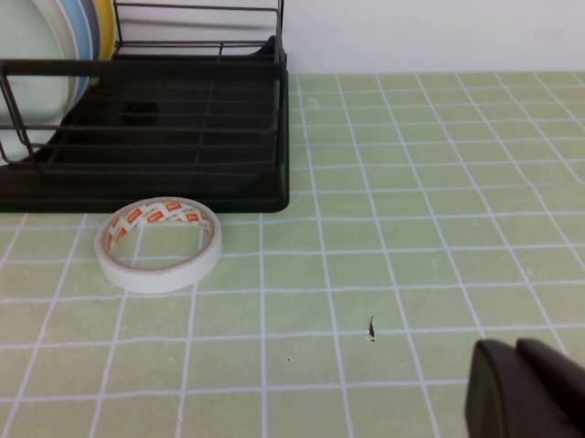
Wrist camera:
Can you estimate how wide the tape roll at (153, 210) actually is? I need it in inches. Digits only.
3.4
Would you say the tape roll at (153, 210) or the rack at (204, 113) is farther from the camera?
rack
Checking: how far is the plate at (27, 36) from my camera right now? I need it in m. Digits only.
0.455
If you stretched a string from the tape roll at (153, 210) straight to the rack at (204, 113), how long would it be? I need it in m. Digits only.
0.148
